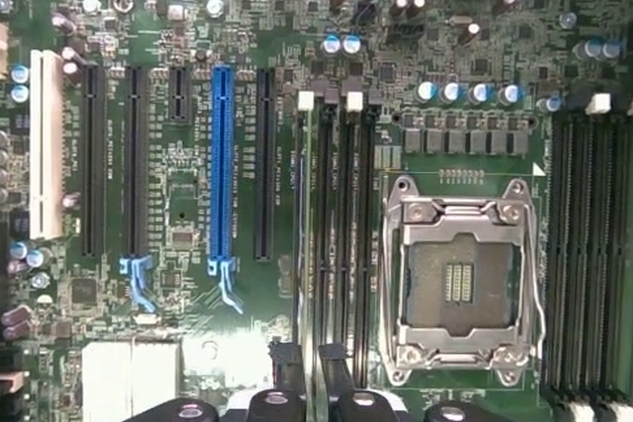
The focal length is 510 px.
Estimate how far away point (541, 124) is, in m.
0.25
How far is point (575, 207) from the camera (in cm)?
24.9
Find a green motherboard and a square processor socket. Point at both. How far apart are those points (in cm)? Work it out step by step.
Green motherboard: pixel (138, 327), depth: about 25.1 cm
Square processor socket: pixel (460, 295), depth: about 25.1 cm
Offset across the image: about 15.9 cm
Depth offset = 25.1 - 25.1 = 0.0 cm
Distance = sqrt(offset across the image^2 + depth offset^2) = sqrt(15.9^2 + 0.0^2) = 15.9 cm
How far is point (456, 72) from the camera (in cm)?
24.9
